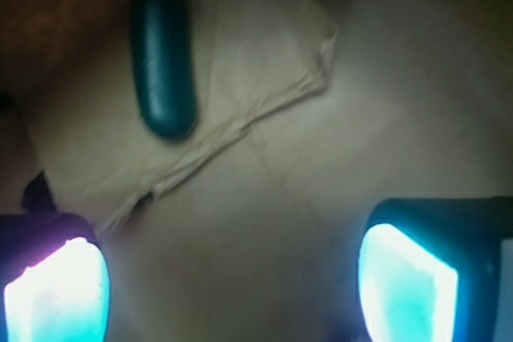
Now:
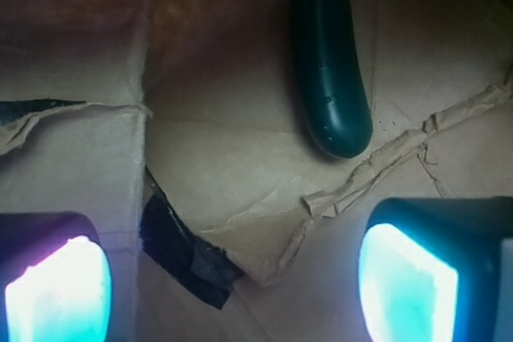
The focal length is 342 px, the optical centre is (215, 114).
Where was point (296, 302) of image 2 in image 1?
[147, 257]
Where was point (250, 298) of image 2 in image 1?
[112, 252]
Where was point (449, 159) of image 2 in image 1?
[277, 141]
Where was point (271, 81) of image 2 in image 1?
[124, 76]
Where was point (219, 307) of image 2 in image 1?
hidden
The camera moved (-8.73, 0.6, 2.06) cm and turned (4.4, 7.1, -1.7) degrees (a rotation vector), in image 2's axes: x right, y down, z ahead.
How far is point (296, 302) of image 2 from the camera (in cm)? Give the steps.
Same point in image 1: (147, 257)
Lens distortion: small
Without the rotation = (147, 257) rotated by (-4.4, -7.1, 1.7) degrees = (93, 292)
Disparity in x = 93 - 296 = -203 px
Pixels from centre = 93 - 215 = -122 px
Depth = (focal length * move right - pixels from centre * move ahead) / disparity = (342 * (-8.73) - (-122) * 2.06) / (-203) = (-2985.66 - (-251.32)) / (-203) = -2734.34 / (-203) = 13.5 cm
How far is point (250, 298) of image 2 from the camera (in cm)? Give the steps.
Same point in image 1: (112, 252)
Lens distortion: small
Without the rotation = (112, 252) rotated by (-4.4, -7.1, 1.7) degrees = (54, 287)
Disparity in x = 54 - 250 = -196 px
Pixels from centre = 54 - 215 = -161 px
Depth = (focal length * move right - pixels from centre * move ahead) / disparity = (342 * (-8.73) - (-161) * 2.06) / (-196) = (-2985.66 - (-331.66)) / (-196) = -2654 / (-196) = 13.5 cm
